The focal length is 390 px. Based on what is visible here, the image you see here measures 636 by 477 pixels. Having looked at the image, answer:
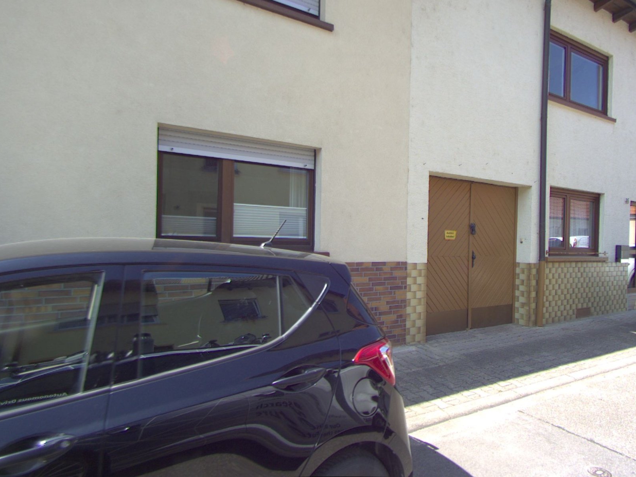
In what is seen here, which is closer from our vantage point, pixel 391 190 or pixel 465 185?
pixel 391 190

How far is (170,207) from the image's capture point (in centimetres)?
786

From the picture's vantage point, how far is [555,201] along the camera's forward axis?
7949 mm

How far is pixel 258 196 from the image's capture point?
8.67 metres

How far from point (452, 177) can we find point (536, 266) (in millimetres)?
2290

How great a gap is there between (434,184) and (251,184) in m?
4.10

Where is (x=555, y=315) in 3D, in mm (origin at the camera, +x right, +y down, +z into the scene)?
(4606, 1434, 7297)

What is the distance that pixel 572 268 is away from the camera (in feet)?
25.3

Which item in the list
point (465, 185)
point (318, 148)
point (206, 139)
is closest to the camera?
point (206, 139)

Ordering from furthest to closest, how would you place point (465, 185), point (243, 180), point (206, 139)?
point (243, 180)
point (465, 185)
point (206, 139)

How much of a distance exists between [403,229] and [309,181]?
60.4 inches

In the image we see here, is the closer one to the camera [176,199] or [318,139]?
[318,139]

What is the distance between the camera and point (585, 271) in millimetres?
7820

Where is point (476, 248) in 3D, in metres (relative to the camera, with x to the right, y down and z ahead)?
(2.77, 0.17, 6.67)

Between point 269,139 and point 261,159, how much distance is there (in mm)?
258

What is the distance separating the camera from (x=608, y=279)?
8.23m

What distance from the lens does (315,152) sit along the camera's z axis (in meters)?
4.99

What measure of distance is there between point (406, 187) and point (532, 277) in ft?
10.7

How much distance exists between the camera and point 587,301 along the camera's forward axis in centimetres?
792

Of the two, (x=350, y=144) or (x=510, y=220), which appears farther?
(x=510, y=220)

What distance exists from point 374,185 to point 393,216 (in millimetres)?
510

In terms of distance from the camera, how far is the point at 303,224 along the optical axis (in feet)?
16.7

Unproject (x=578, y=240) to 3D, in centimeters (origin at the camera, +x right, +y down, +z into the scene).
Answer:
(568, 5, 818)
